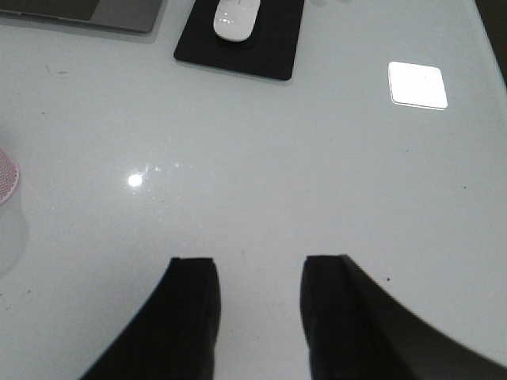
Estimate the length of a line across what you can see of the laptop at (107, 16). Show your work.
True span ≈ 18.7 cm
Endpoints: (19, 16), (156, 16)
Span in pixels = 156 - 19 = 137 px
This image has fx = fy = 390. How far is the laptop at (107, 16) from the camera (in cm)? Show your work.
Depth = focal length · true span / span in pixels = 390 · 18.7 / 137 = 53.2 cm
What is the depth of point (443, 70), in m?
0.574
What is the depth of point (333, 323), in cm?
8.6
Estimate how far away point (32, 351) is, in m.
0.336
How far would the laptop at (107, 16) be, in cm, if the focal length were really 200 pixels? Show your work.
Depth = focal length · true span / span in pixels = 200 · 18.7 / 137 = 27.3 cm
